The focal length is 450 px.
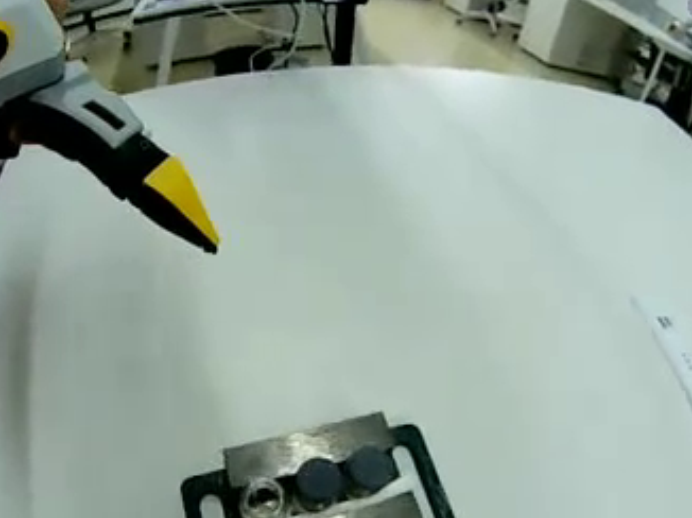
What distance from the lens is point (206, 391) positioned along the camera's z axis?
25.1cm

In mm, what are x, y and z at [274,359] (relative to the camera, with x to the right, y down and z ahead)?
(-44, 62, 272)

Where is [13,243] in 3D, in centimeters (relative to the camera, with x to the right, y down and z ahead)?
(-29.3, -2.9, 32.6)

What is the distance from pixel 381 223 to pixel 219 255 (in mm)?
132

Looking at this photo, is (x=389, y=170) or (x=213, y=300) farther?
(x=389, y=170)

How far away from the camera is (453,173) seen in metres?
0.441

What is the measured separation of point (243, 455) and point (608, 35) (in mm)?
3652

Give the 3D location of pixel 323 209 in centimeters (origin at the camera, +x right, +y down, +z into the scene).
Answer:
(-1.8, -4.2, 37.8)

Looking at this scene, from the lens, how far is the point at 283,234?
35.1cm

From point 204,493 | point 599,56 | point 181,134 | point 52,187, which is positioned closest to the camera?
point 204,493

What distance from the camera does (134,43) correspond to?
2792 mm

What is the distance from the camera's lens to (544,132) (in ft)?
1.806

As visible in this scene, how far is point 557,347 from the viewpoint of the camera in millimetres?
305

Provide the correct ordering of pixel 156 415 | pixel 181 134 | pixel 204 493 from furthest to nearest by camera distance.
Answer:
pixel 181 134, pixel 156 415, pixel 204 493

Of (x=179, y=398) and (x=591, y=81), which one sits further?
(x=591, y=81)

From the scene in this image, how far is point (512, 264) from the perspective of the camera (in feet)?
1.177

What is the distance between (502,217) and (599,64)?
133.08 inches

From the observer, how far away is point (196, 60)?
2462 mm

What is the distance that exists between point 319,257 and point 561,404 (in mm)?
204

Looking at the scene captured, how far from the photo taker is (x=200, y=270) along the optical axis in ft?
1.041

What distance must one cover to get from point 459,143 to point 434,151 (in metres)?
0.043

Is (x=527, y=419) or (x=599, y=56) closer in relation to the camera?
(x=527, y=419)

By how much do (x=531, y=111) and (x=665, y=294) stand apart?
33.2 cm
